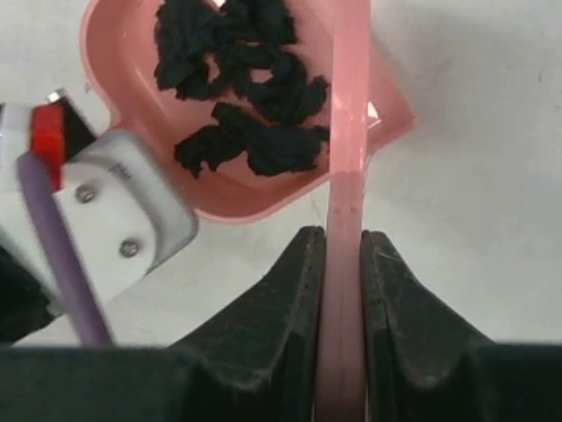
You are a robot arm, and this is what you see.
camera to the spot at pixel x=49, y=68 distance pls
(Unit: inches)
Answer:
14.7in
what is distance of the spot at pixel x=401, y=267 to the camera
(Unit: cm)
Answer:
11.2cm
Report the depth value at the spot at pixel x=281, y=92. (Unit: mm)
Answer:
329mm
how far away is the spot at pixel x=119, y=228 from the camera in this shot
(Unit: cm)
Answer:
18.8cm
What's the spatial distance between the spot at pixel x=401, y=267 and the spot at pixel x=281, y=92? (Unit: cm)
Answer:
23.0cm
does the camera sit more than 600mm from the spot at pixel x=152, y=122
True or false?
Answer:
false
